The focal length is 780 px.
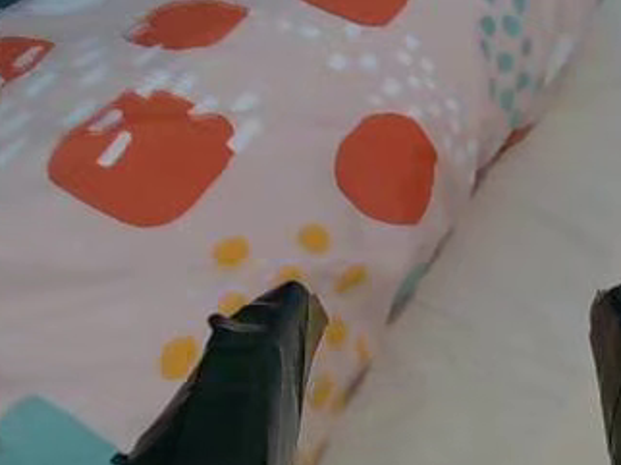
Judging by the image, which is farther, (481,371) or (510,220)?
(510,220)

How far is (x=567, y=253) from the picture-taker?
430mm

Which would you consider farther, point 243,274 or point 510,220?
point 510,220

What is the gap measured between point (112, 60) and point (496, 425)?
234 mm

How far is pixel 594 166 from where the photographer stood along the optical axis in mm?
489

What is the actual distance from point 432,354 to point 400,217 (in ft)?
0.266

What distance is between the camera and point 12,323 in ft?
0.860

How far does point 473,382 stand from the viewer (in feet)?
1.204

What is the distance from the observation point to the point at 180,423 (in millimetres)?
75

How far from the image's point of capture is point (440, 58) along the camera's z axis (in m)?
0.394

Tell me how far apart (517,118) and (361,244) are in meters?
0.207

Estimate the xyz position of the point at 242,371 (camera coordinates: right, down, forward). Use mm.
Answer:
(-7, 14, 81)

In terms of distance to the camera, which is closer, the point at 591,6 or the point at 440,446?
the point at 440,446

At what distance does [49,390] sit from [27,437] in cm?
1.4

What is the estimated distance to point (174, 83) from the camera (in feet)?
1.111

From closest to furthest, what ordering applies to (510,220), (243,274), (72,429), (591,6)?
1. (72,429)
2. (243,274)
3. (510,220)
4. (591,6)

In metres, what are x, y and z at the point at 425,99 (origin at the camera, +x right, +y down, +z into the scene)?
(0.055, -0.064, 0.372)

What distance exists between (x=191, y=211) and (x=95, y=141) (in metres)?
0.052

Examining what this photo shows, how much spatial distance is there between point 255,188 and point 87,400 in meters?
0.106

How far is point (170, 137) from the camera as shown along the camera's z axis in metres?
0.316

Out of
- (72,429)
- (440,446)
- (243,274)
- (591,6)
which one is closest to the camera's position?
(72,429)

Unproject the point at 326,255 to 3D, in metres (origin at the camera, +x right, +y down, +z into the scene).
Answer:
(0.007, 0.009, 0.307)

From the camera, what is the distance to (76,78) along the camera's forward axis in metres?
0.345
